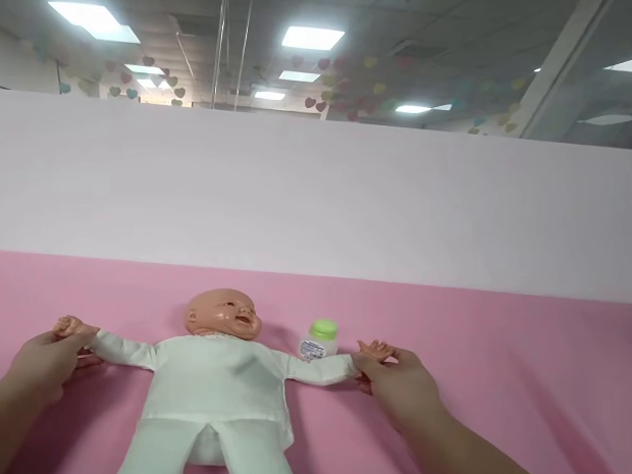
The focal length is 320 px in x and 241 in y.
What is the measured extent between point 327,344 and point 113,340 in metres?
0.319

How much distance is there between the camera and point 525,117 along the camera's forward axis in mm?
2518

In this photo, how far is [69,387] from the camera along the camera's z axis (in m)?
0.327

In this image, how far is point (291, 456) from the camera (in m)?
0.322

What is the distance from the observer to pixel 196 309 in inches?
17.67

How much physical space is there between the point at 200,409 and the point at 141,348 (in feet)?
0.543

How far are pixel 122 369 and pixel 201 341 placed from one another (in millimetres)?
133

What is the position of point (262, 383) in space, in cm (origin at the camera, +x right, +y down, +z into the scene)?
(-5.9, 23.5, 36.6)

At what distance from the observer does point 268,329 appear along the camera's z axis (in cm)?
58.4

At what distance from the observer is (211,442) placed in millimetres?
272

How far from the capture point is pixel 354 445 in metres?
0.359

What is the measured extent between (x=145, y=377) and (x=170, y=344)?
72 mm

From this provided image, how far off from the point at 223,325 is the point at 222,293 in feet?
0.244

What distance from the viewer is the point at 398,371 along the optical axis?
1.372ft

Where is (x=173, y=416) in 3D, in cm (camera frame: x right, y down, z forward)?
(-13.8, 24.2, 27.6)

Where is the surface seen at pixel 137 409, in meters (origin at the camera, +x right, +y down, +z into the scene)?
(-0.210, 0.280, 0.321)

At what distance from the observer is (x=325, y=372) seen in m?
0.444
